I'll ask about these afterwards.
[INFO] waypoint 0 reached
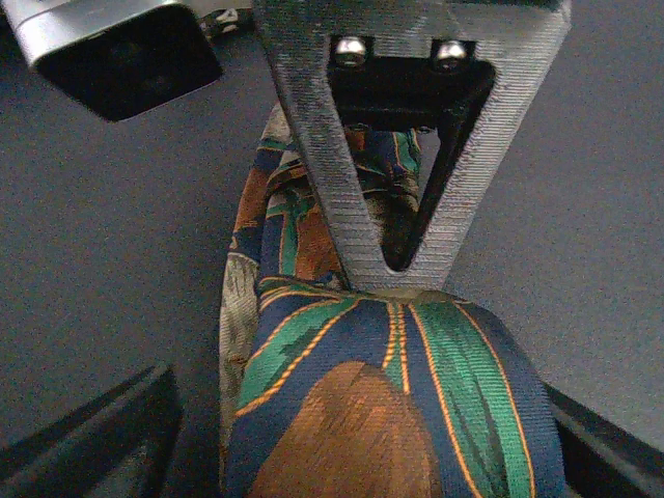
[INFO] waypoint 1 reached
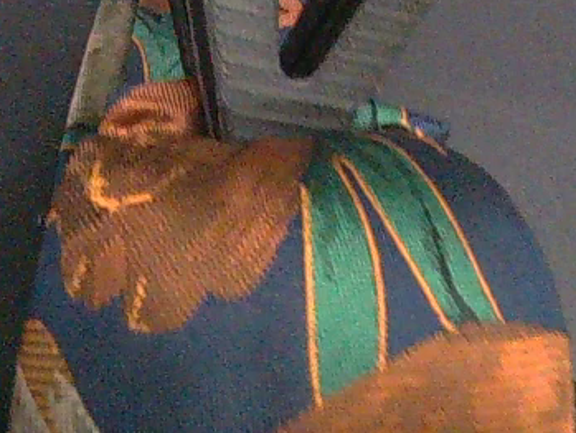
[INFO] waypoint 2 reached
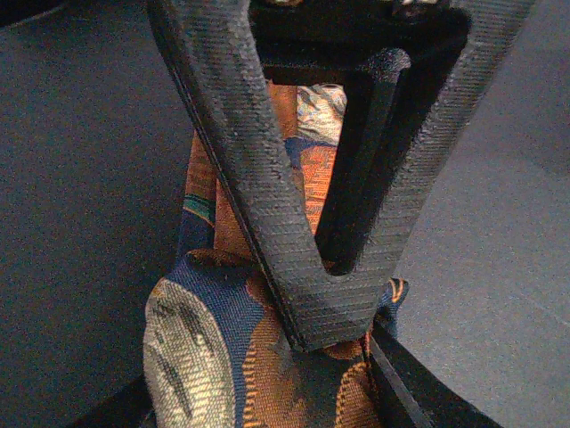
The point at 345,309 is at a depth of 7.2 centimeters.
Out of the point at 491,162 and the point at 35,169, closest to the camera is the point at 35,169.
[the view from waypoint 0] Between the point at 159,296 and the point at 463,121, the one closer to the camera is the point at 463,121.
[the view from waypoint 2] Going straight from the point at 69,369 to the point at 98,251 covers 3.8 centimeters.
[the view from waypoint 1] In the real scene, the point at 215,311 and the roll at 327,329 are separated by 1.2 centimeters, point to point.
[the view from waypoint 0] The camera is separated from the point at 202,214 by 15.0 centimeters.
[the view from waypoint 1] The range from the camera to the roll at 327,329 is 6.9 centimeters.
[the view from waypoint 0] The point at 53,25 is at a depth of 8.8 centimeters.
